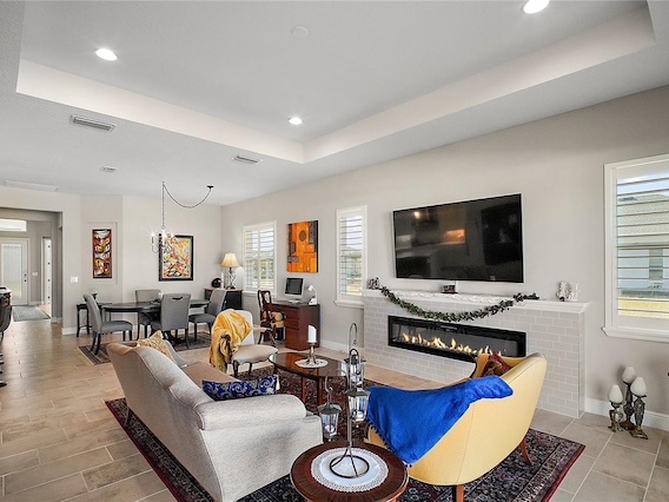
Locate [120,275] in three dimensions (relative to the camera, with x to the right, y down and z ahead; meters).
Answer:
(-4.56, 0.51, 8.19)

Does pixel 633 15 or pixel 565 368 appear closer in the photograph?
pixel 633 15

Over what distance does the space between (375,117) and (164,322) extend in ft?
15.2

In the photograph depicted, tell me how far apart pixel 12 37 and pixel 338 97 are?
8.55 ft

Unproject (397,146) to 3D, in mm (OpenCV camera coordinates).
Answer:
(788, -1302, 4744)

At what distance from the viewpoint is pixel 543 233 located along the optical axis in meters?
3.88

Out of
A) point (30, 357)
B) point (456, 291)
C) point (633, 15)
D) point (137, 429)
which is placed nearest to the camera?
point (633, 15)

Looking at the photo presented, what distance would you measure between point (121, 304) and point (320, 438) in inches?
234

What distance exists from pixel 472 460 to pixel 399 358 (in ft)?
9.63

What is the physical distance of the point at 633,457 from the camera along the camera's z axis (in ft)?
9.04

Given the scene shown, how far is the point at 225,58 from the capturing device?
322 cm

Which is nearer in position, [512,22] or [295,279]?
[512,22]

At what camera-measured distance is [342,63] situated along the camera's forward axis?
3.31 metres

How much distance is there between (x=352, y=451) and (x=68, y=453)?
8.05 feet

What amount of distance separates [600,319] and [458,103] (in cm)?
244

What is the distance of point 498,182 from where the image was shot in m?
4.23

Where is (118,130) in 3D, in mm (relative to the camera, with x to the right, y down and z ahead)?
(-2322, -1300, 4127)

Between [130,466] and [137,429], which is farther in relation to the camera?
[137,429]

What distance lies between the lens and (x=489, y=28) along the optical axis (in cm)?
285

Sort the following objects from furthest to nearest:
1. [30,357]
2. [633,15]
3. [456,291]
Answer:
1. [30,357]
2. [456,291]
3. [633,15]

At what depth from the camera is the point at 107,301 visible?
8.27m

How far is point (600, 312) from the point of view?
3.51 metres

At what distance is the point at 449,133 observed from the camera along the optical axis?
4.28 metres
